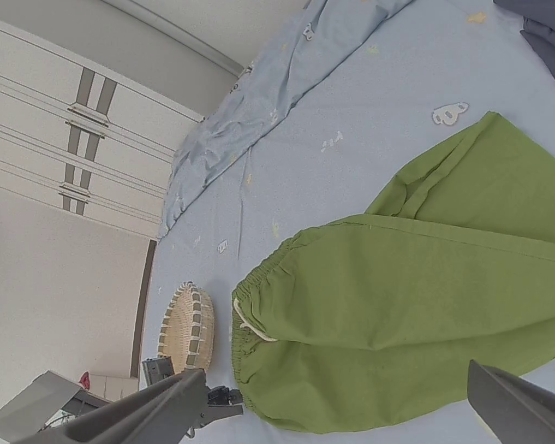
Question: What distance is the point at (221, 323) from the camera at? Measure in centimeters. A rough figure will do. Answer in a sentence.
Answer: Along the camera's viewing axis, the point at (221, 323) is 62 cm out.

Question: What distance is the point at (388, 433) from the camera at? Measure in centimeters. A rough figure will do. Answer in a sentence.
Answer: Along the camera's viewing axis, the point at (388, 433) is 25 cm out.

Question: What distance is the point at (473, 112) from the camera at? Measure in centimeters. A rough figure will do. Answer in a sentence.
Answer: Along the camera's viewing axis, the point at (473, 112) is 29 cm out.

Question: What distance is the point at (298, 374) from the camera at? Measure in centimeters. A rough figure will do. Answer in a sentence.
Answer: Along the camera's viewing axis, the point at (298, 374) is 35 cm out.

